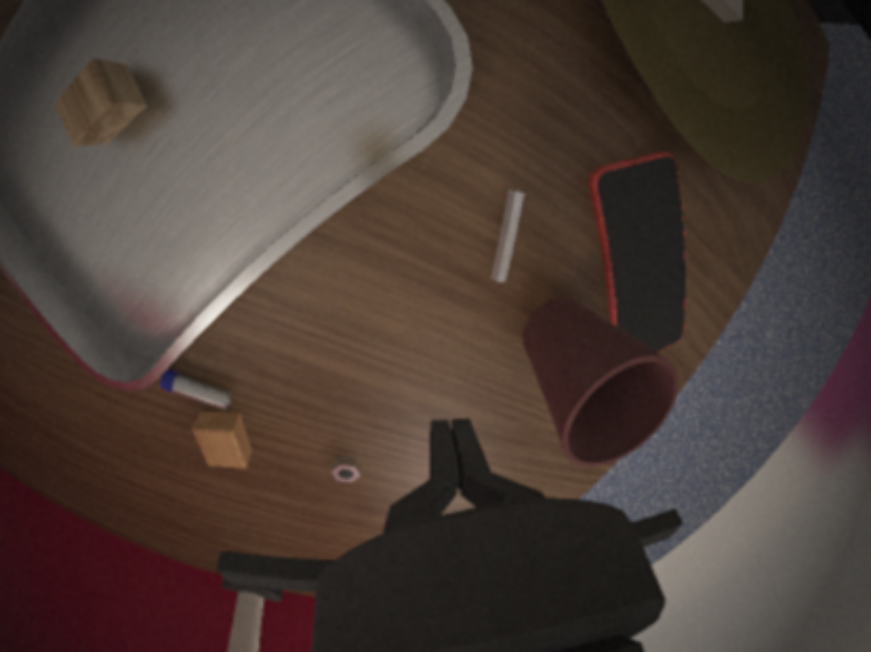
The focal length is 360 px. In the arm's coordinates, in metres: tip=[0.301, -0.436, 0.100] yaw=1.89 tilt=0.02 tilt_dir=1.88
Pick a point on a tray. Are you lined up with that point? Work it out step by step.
Tray: at (203, 137)
Going straight down, the gripper lands at: (416, 302)
Offset right in the image ≈ -0.109 m
Offset up in the image ≈ 0.102 m
Image right, in the arm's axes = (cos(yaw), sin(yaw)) = (cos(1.89), sin(1.89)) = (-0.314, 0.949)
Image up, in the arm's axes = (-sin(yaw), cos(yaw)) = (-0.949, -0.314)
Move = offset right × image right + offset up × image up = -0.109 × (-0.314, 0.949) + 0.102 × (-0.949, -0.314) = (-0.063, -0.135) m
Goal = tip + move = (0.301, -0.436) + (-0.063, -0.135) = (0.238, -0.571) m
Length of the move = √((-0.063)² + (-0.135)²) = 0.149 m
Lined up (within 0.02 m)? 0.149 ≥ 0.02, so no
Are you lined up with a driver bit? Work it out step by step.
Driver bit: at (508, 234)
Going straight down, the gripper lands at: (416, 302)
Offset right in the image ≈ 0.047 m
Offset up in the image ≈ 0.042 m
Image right, in the arm's axes = (cos(yaw), sin(yaw)) = (cos(1.89), sin(1.89)) = (-0.314, 0.949)
Image up, in the arm's axes = (-sin(yaw), cos(yaw)) = (-0.949, -0.314)
Move = offset right × image right + offset up × image up = 0.047 × (-0.314, 0.949) + 0.042 × (-0.949, -0.314) = (-0.055, 0.031) m
Goal = tip + move = (0.301, -0.436) + (-0.055, 0.031) = (0.246, -0.405) m
Length of the move = √((-0.055)² + 0.031²) = 0.063 m
Lined up (within 0.02 m)? 0.063 ≥ 0.02, so no
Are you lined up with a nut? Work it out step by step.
Nut: at (346, 474)
Going straight down, the gripper lands at: (416, 302)
Offset right in the image ≈ -0.053 m
Offset up in the image ≈ -0.139 m
Image right, in the arm's axes = (cos(yaw), sin(yaw)) = (cos(1.89), sin(1.89)) = (-0.314, 0.949)
Image up, in the arm's axes = (-sin(yaw), cos(yaw)) = (-0.949, -0.314)
Move = offset right × image right + offset up × image up = -0.053 × (-0.314, 0.949) + (-0.139) × (-0.949, -0.314) = (0.149, -0.007) m
Goal = tip + move = (0.301, -0.436) + (0.149, -0.007) = (0.450, -0.443) m
Length of the move = √(0.149² + (-0.007)²) = 0.149 m
Lined up (within 0.02 m)? 0.149 ≥ 0.02, so no
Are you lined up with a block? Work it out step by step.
Block: at (221, 438)
Going straight down, the gripper lands at: (416, 302)
Offset right in the image ≈ -0.135 m
Offset up in the image ≈ -0.083 m
Image right, in the arm's axes = (cos(yaw), sin(yaw)) = (cos(1.89), sin(1.89)) = (-0.314, 0.949)
Image up, in the arm's axes = (-sin(yaw), cos(yaw)) = (-0.949, -0.314)
Move = offset right × image right + offset up × image up = -0.135 × (-0.314, 0.949) + (-0.083) × (-0.949, -0.314) = (0.121, -0.102) m
Goal = tip + move = (0.301, -0.436) + (0.121, -0.102) = (0.422, -0.538) m
Length of the move = √(0.121² + (-0.102)²) = 0.158 m
Lined up (within 0.02 m)? 0.158 ≥ 0.02, so no
